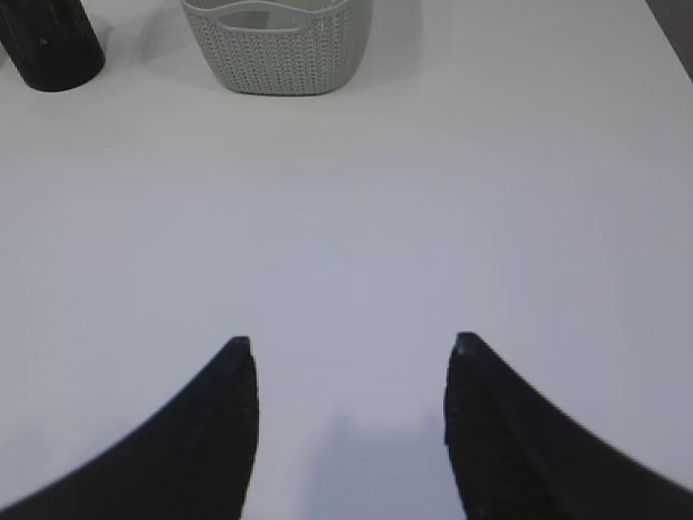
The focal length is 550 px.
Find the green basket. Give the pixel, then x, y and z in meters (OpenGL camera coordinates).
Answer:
(274, 52), at (-0.061, 0.176, -0.465)

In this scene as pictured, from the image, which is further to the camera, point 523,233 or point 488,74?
point 488,74

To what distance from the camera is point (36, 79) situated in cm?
51.9

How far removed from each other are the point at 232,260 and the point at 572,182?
0.27 meters

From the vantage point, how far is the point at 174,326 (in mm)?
382

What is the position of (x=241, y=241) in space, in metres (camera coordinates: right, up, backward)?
(-0.079, 0.014, -0.420)

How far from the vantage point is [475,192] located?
0.44m

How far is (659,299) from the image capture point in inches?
14.91

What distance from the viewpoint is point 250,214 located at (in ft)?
1.43

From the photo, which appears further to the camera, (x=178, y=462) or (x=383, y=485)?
(x=383, y=485)

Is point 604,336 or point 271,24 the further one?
point 271,24

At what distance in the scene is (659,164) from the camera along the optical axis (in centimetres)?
44.7

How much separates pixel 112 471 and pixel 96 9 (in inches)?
26.12

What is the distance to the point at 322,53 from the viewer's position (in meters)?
0.47

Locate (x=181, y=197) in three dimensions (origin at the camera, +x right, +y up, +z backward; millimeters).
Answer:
(-133, 51, -448)

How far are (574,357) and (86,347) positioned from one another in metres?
0.32

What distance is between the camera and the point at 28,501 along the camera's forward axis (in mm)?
67

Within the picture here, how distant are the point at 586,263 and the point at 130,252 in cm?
33.3

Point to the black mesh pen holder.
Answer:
[45,36]
